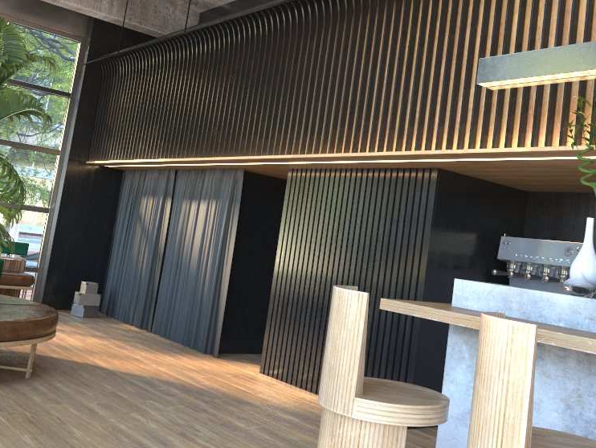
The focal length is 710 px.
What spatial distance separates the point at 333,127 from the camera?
5.94 meters

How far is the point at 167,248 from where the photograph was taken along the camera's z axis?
29.5 ft

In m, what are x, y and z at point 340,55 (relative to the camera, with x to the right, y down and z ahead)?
(0.36, -1.46, 6.06)

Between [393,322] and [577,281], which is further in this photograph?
[393,322]

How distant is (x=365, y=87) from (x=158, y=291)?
4.46 metres

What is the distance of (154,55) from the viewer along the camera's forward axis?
8.94 m

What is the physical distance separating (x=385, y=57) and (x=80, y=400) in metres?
3.39

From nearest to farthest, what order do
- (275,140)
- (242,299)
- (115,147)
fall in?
(275,140), (242,299), (115,147)

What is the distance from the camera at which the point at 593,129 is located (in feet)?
12.2

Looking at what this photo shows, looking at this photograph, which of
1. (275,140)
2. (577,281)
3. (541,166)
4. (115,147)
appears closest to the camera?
(577,281)

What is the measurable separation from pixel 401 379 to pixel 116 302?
5387mm

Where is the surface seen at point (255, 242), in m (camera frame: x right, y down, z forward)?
(-0.48, 0.20, 8.26)

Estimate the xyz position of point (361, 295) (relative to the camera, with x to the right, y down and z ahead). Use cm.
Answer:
(25, 28, 286)

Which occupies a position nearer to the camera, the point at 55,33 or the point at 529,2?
the point at 529,2

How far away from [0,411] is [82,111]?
6115 mm

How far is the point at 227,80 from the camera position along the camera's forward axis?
7.50 metres

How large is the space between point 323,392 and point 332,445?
0.21 m

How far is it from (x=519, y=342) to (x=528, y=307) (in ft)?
4.51

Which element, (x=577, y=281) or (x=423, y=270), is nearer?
(x=577, y=281)

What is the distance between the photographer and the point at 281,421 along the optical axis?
17.5 ft

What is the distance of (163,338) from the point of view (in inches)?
342

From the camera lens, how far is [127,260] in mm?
9885

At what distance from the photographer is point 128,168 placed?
10.1 m
